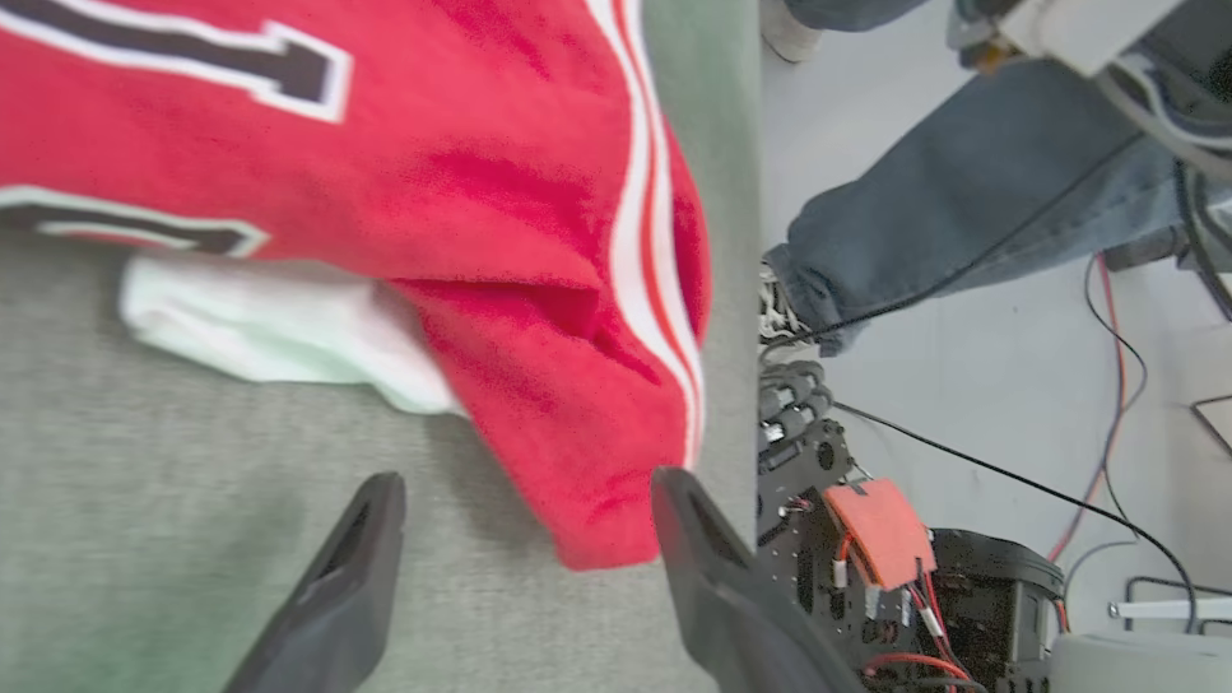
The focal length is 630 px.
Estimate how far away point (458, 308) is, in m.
0.128
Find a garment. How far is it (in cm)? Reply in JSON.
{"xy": [375, 112], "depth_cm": 10.8}
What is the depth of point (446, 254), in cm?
12.3
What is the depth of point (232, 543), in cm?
12.0
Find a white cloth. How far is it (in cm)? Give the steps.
Pixel: (266, 319)
Edges: (121, 288), (427, 349)
Apparent size = √((427 - 121)² + (349 - 288)²) = 312 px
Actual size ≈ 5.7 cm
Distance = focal length × actual size / apparent size = 630 × 5.7 / 312 = 11.5 cm
